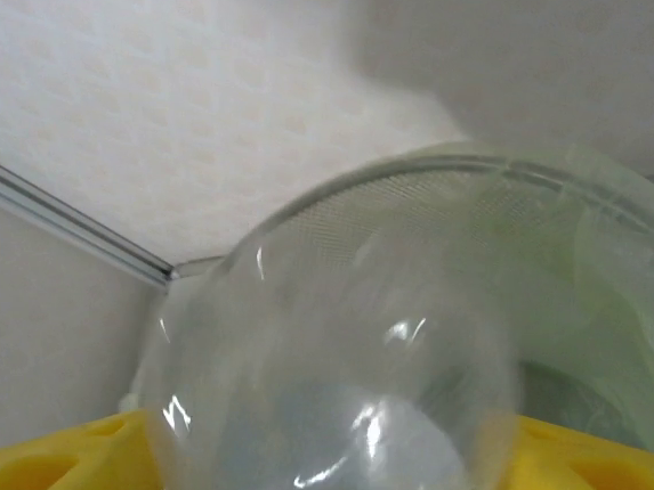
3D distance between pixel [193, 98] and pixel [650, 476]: 17 inches
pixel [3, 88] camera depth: 18 inches
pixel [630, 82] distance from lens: 14 inches
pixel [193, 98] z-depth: 17 inches
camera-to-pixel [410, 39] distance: 14 inches
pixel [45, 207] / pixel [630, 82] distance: 28 inches
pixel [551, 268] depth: 9 inches
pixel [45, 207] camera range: 26 inches
